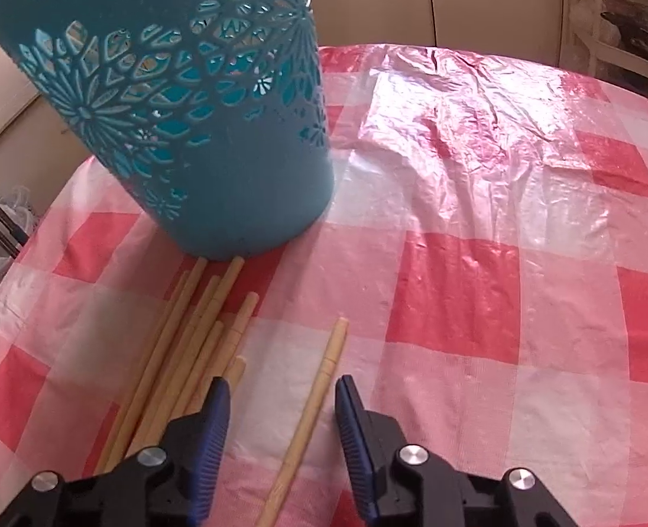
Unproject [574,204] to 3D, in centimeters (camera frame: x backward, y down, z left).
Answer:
(-15.8, -3.4, -13.3)

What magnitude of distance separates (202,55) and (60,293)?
180 millimetres

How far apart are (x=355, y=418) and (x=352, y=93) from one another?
232mm

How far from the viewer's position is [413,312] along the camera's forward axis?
0.141 m

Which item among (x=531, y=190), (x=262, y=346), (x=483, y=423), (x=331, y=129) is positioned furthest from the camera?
(x=331, y=129)

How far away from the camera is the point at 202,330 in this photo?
147mm

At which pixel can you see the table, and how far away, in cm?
[521,258], 14.6 cm

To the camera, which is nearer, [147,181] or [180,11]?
[180,11]

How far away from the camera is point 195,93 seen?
10.0 cm

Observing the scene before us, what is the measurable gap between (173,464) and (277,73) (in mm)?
122

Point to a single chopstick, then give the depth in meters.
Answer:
[302,424], 0.121 meters

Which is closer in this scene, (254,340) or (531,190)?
(254,340)

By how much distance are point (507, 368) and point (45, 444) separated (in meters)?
0.213

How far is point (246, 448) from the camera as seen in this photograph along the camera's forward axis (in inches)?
4.64

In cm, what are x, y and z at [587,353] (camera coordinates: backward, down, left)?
(-11.5, 3.2, -10.8)

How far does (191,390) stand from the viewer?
13.4 centimetres

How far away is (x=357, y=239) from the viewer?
0.552 ft

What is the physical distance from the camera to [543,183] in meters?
0.170

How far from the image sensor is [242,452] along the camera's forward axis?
0.383 feet
